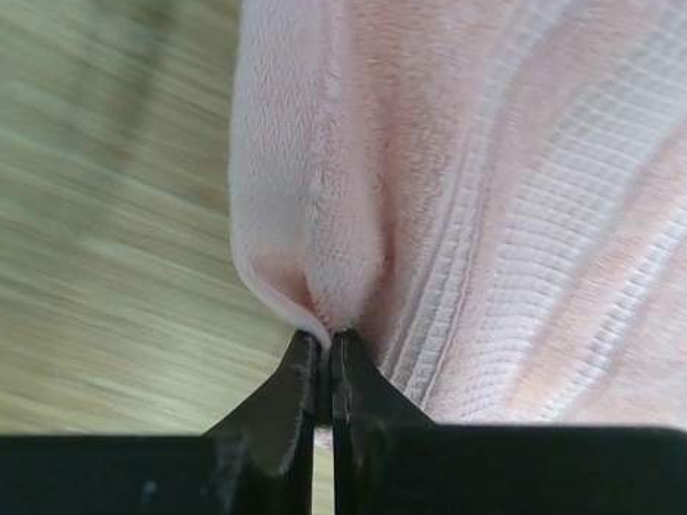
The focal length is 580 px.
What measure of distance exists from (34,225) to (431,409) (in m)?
0.119

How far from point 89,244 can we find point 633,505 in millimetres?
136

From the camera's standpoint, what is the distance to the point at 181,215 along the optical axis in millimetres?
139

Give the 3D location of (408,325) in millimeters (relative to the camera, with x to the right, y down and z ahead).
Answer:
(18, 19, 157)

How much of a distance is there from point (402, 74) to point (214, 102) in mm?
42

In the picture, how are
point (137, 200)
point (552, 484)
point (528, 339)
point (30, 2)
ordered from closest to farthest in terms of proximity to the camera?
point (552, 484) < point (30, 2) < point (137, 200) < point (528, 339)

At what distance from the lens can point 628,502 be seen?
31 mm

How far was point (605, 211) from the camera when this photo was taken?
0.145m

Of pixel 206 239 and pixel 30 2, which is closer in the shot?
pixel 30 2

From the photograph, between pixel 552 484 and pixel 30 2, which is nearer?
pixel 552 484

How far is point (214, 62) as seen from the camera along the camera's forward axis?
122mm

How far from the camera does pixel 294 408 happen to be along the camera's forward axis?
0.091 m

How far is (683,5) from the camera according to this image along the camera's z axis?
12.2cm

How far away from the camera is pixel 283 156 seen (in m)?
0.132

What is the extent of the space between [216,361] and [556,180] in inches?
4.00

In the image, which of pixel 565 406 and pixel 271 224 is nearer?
pixel 271 224

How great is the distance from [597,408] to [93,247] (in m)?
0.154

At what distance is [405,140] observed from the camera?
5.31 inches

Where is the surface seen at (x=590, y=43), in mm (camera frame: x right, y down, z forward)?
(53, -46, 125)

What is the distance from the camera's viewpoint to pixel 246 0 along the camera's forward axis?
0.117 meters

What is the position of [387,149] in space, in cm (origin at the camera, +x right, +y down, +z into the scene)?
(1.0, -2.5, 13.6)

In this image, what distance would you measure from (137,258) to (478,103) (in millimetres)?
90

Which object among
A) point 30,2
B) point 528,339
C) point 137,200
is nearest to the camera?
point 30,2
